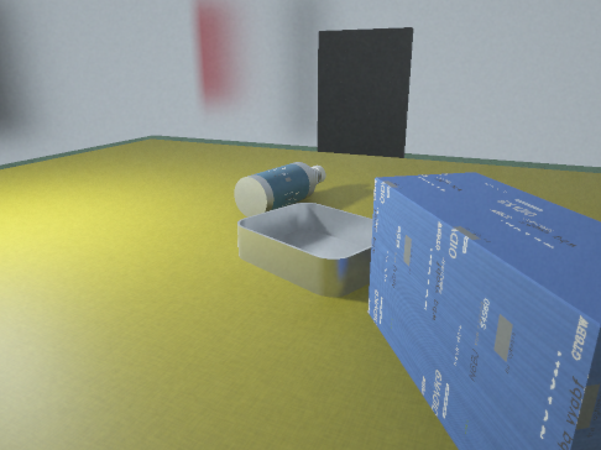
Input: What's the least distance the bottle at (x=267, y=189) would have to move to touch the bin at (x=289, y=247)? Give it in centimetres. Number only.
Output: 5.6
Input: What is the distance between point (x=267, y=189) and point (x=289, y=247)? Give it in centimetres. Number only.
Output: 19.4
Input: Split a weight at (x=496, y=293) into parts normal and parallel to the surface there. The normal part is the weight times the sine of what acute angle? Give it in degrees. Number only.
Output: 0
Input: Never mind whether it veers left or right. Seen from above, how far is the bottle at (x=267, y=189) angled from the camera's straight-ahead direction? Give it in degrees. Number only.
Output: 35
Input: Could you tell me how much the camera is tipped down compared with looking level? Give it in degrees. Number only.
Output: 19
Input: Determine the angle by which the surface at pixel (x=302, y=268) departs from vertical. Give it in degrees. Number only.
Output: 0
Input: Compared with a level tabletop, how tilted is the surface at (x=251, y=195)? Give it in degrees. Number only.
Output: 90
